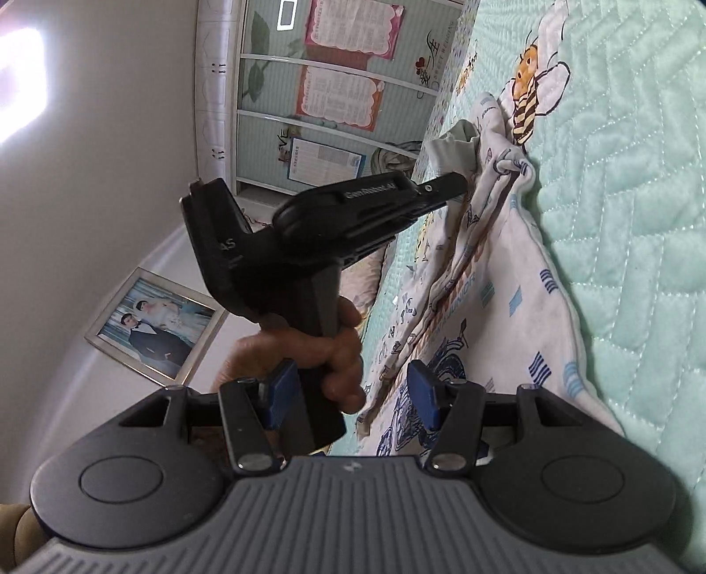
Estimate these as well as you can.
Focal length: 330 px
Query: Compare the spot at (x=285, y=142) with the spot at (x=502, y=53): which one is closer to the camera?
Result: the spot at (x=502, y=53)
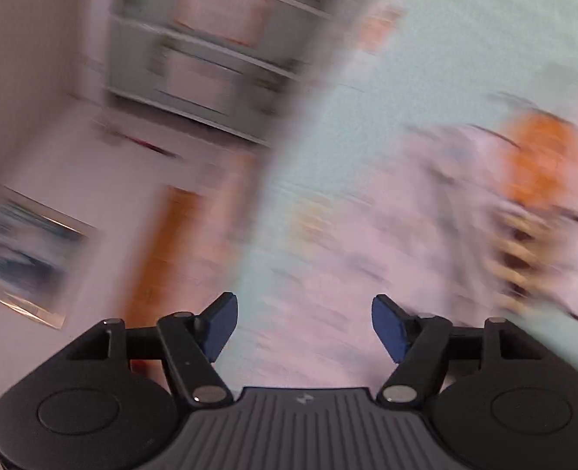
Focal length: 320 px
Query: Compare the spot at (x=196, y=305) with the spot at (x=66, y=323): which one is closer to the camera?
Result: the spot at (x=196, y=305)
